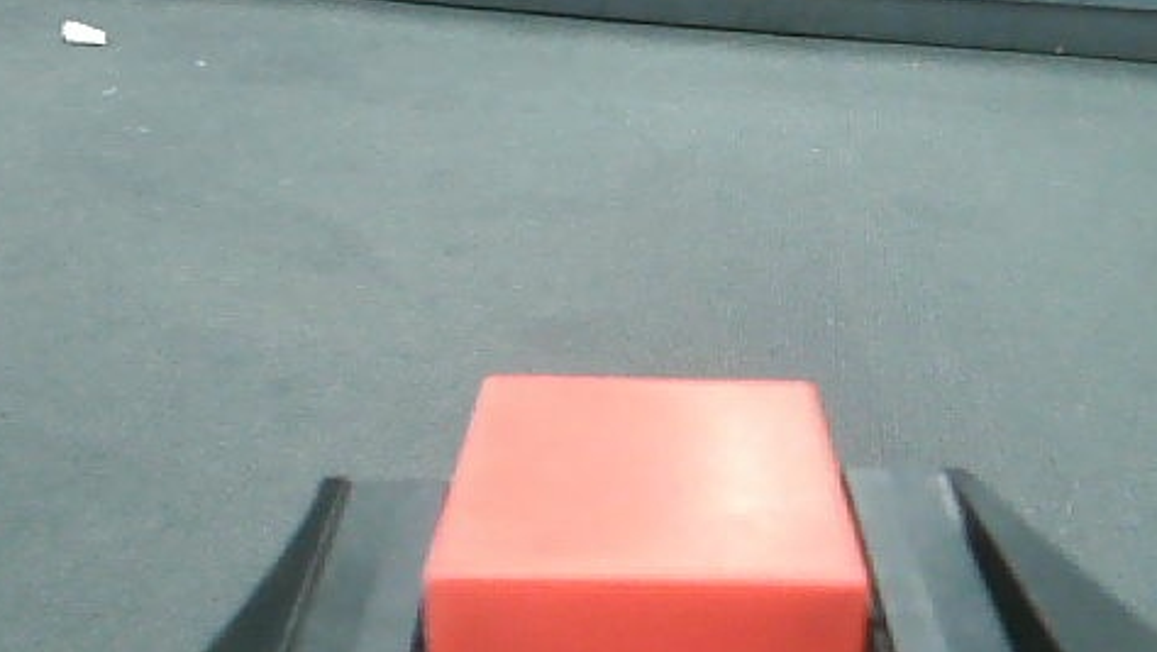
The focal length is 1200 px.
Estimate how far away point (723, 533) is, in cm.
9.3
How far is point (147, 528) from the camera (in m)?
0.437
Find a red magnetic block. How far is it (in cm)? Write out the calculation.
Position in the image: (648, 577)
Edge pixels: (425, 614), (865, 614)
Size in the image = 865 − 425 = 440 px
Actual size ≈ 3.2 cm
Distance = focal length × actual size / size in the image = 1200 × 3.2 / 440 = 8.7 cm
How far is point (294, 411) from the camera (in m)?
0.501
